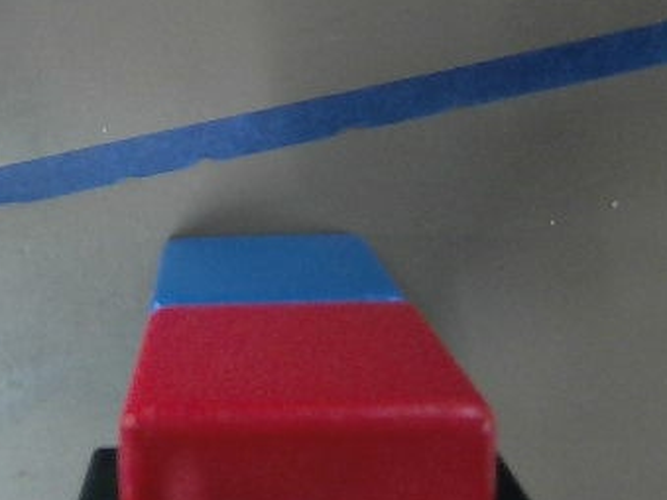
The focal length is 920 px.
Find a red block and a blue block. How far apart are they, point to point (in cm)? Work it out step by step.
Red block: at (309, 481), depth ≈ 12.4 cm
Blue block: at (274, 270), depth ≈ 19.1 cm
Offset in the image plane ≈ 2.1 cm
Depth offset = 19.1 − 12.4 = 6.7 cm
Straight-line distance = √(offset in the image plane² + depth offset²) = √(2.1² + 6.7²) = 7.0 cm
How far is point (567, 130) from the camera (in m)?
0.22
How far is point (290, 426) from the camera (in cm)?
12.3
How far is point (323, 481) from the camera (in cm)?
12.4
